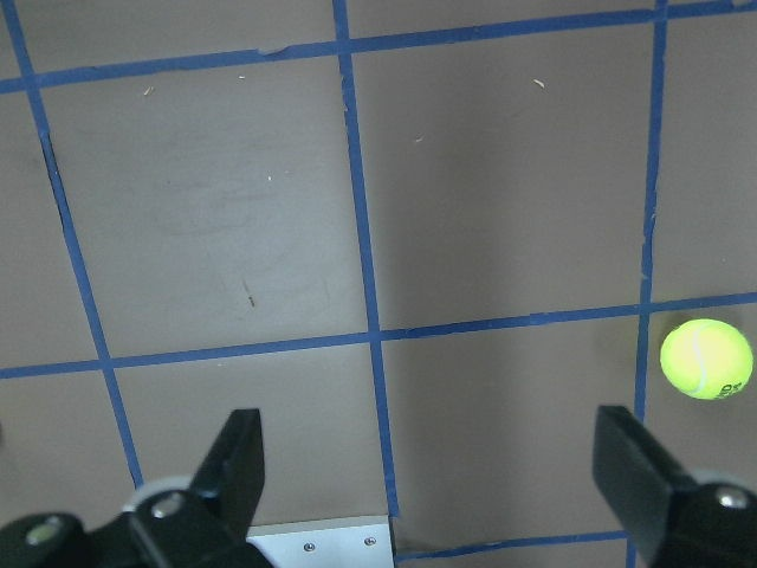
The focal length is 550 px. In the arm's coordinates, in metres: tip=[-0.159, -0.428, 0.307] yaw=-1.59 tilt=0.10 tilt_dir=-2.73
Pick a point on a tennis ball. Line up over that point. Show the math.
Tennis ball: at (705, 354)
Where the gripper would land: (394, 219)
Offset right in the picture ≈ 0.247 m
Offset up in the picture ≈ -0.104 m
Picture right, in the arm's axes = (cos(yaw), sin(yaw)) = (cos(-1.59), sin(-1.59)) = (-0.019, -1.000)
Picture up, in the arm's axes = (-sin(yaw), cos(yaw)) = (1.000, -0.019)
Move = offset right × picture right + offset up × picture up = 0.247 × (-0.019, -1.000) + (-0.104) × (1.000, -0.019) = (-0.109, -0.245) m
New position = tip + move = (-0.159, -0.428) + (-0.109, -0.245) = (-0.268, -0.673) m
Distance to move = √((-0.109)² + (-0.245)²) = 0.268 m
Lined up before moving (within 0.02 m)? 0.268 ≥ 0.02, so no
